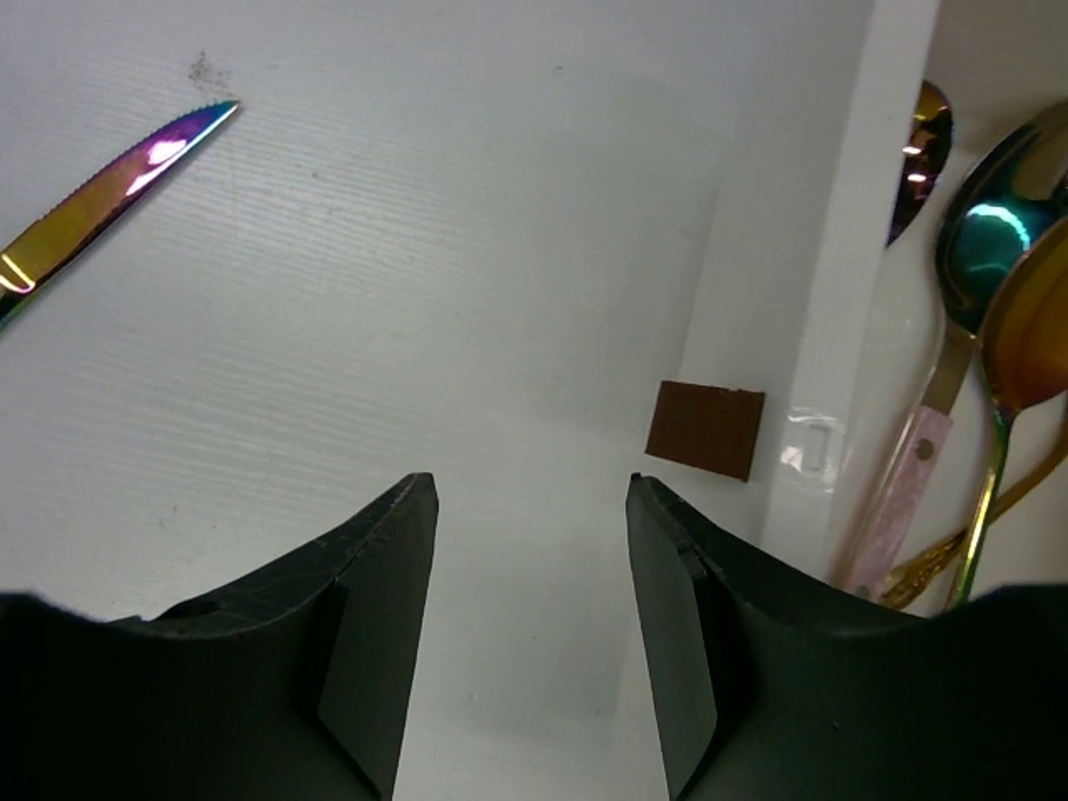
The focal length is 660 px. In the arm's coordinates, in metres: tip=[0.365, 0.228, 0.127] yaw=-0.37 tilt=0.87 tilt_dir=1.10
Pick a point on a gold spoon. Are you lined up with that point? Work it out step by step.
Gold spoon: pixel (1025, 326)
Going straight down, the gripper lands at: (497, 450)
Gap right in the picture ~ 0.141 m
Gap up in the picture ~ 0.040 m
Picture right, in the arm's axes = (cos(yaw), sin(yaw)) = (cos(-0.37), sin(-0.37)) = (0.932, -0.362)
Picture up, in the arm's axes = (-sin(yaw), cos(yaw)) = (0.362, 0.932)
Move = gap right * picture right + gap up * picture up = 0.141 * (0.932, -0.362) + 0.040 * (0.362, 0.932) = (0.146, -0.014) m
New position = tip + move = (0.365, 0.228) + (0.146, -0.014) = (0.511, 0.214) m
Distance to move = sqrt(0.146**2 + (-0.014)**2) = 0.147 m
Lined up (within 0.02 m)? 0.147 >= 0.02, so no
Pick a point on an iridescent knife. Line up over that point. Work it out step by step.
Iridescent knife: pixel (64, 232)
Going straight down, the gripper lands at: (497, 450)
Gap right in the picture ~ -0.167 m
Gap up in the picture ~ 0.085 m
Picture right, in the arm's axes = (cos(yaw), sin(yaw)) = (cos(-0.37), sin(-0.37)) = (0.932, -0.362)
Picture up, in the arm's axes = (-sin(yaw), cos(yaw)) = (0.362, 0.932)
Move = gap right * picture right + gap up * picture up = -0.167 * (0.932, -0.362) + 0.085 * (0.362, 0.932) = (-0.125, 0.140) m
New position = tip + move = (0.365, 0.228) + (-0.125, 0.140) = (0.240, 0.368) m
Distance to move = sqrt((-0.125)**2 + 0.140**2) = 0.188 m
Lined up to begin with (within 0.02 m)? 0.188 >= 0.02, so no
